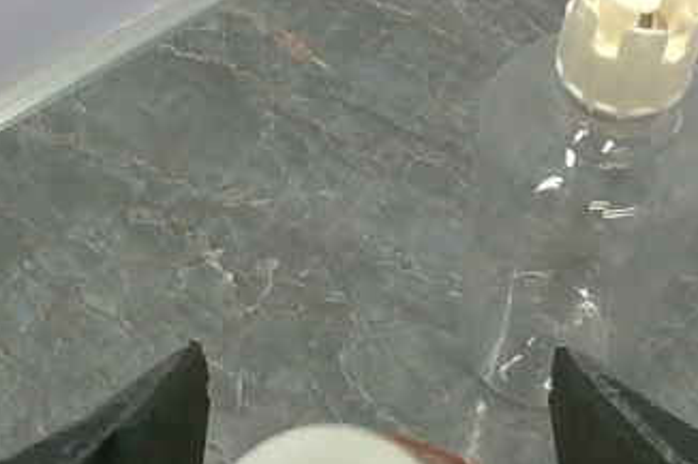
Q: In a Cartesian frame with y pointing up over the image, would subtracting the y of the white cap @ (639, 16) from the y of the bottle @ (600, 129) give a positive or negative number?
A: negative
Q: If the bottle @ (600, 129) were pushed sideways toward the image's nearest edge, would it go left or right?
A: right
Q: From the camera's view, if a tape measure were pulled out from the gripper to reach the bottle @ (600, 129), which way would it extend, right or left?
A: right
